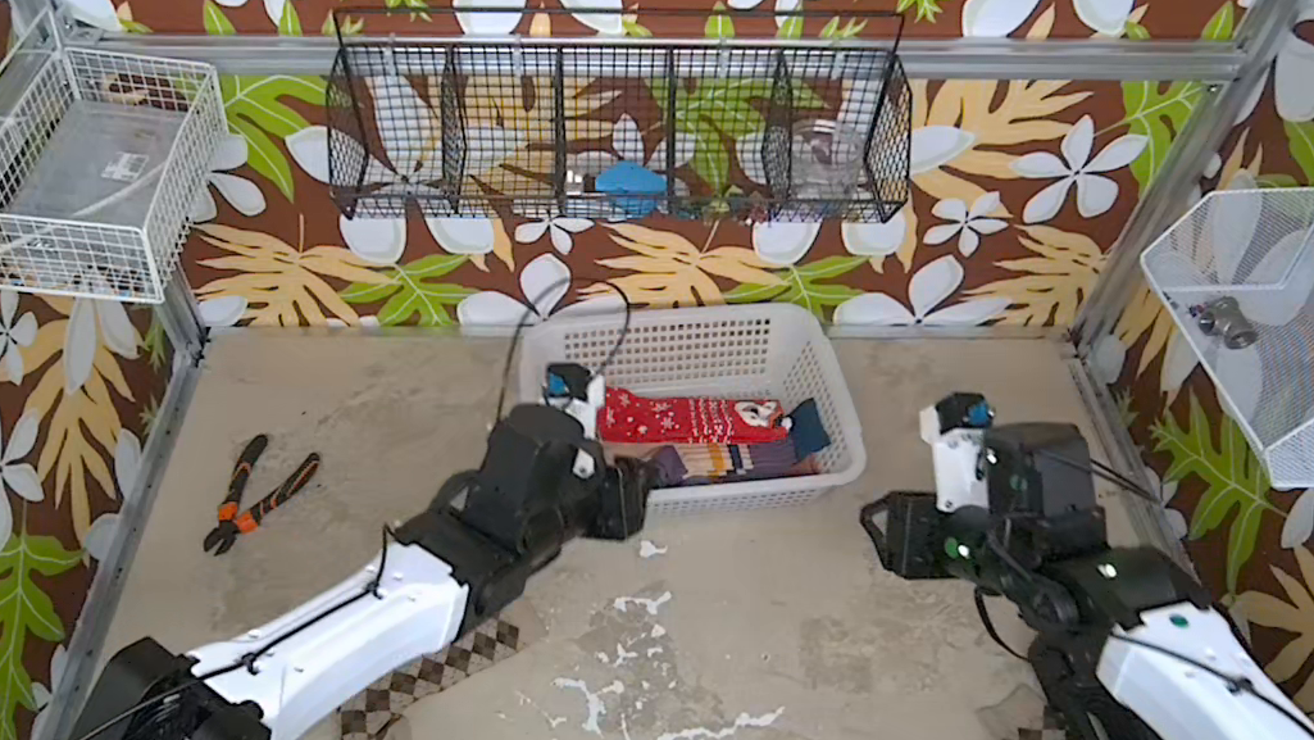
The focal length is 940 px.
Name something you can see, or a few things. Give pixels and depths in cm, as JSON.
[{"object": "orange black cutting pliers", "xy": [230, 520], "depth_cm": 103.4}]
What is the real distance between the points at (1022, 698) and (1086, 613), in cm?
40.6
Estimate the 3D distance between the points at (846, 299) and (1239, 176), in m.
0.435
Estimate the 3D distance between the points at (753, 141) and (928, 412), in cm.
39.7
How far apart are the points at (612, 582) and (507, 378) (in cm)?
40.9
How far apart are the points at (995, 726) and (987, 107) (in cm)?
64.5
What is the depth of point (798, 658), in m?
0.946
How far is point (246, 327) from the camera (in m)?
1.258
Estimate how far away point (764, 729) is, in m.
0.900
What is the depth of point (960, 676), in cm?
94.1
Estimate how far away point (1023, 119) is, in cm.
103.1
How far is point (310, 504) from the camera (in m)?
1.065
